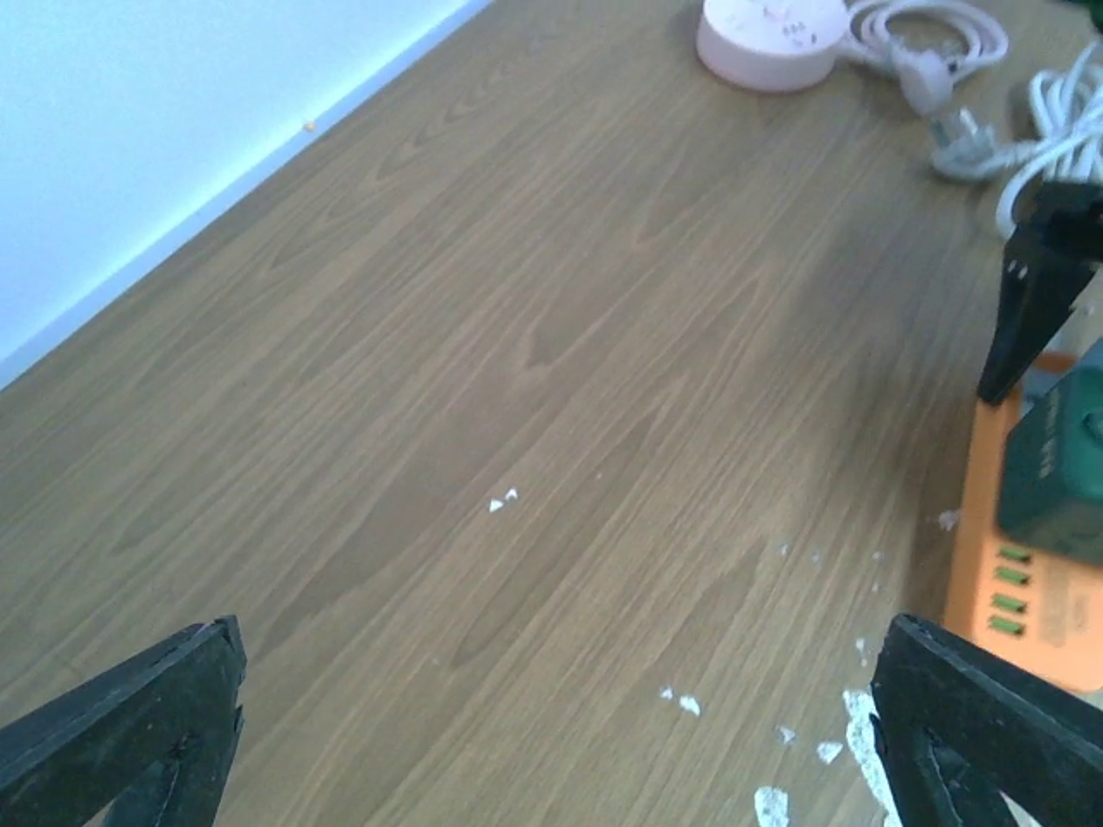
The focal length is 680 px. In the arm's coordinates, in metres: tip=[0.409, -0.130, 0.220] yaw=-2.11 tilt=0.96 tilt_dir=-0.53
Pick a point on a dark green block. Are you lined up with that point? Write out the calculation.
Dark green block: pixel (1052, 490)
Spot straight below the gripper: (563, 754)
Gap right in the picture ≈ 0.179 m
Gap up in the picture ≈ 0.079 m
Picture right, in the arm's axes = (cos(yaw), sin(yaw)) = (cos(-2.11), sin(-2.11)) = (-0.513, -0.858)
Picture up, in the arm's axes = (-sin(yaw), cos(yaw)) = (0.858, -0.513)
Move = gap right × picture right + gap up × picture up = 0.179 × (-0.513, -0.858) + 0.079 × (0.858, -0.513) = (-0.024, -0.194) m
Target = tip + move = (0.409, -0.130) + (-0.024, -0.194) = (0.385, -0.324) m
Length of the move = √((-0.024)² + (-0.194)²) = 0.195 m
Lined up (within 0.02 m)? 0.195 ≥ 0.02, so no
